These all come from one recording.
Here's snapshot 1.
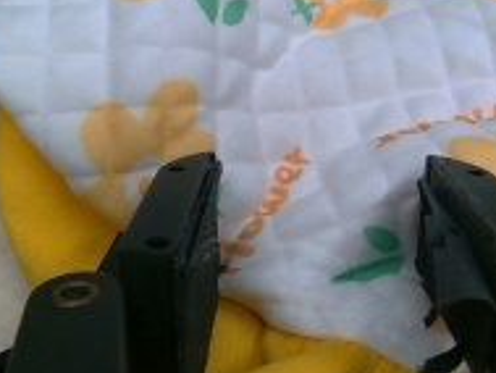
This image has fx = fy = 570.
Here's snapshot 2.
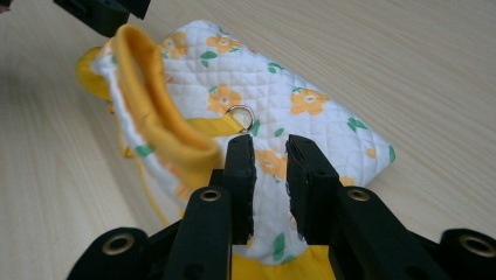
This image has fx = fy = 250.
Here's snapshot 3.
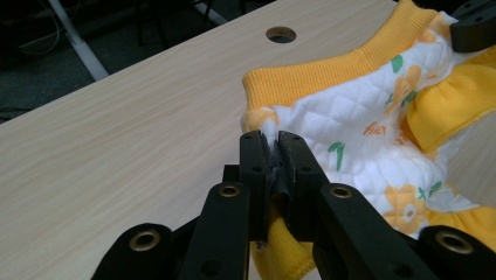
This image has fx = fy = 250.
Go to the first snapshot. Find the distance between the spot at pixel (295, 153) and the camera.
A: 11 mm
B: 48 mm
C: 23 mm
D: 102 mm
D
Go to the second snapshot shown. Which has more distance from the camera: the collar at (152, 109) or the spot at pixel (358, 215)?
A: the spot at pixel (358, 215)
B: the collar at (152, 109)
B
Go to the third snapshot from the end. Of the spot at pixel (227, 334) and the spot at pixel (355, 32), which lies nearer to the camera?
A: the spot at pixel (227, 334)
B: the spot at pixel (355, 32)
A
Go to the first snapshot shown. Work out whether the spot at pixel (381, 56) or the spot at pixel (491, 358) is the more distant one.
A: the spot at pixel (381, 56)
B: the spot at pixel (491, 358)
A
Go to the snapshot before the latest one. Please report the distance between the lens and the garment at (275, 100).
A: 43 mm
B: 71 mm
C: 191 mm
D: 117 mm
C
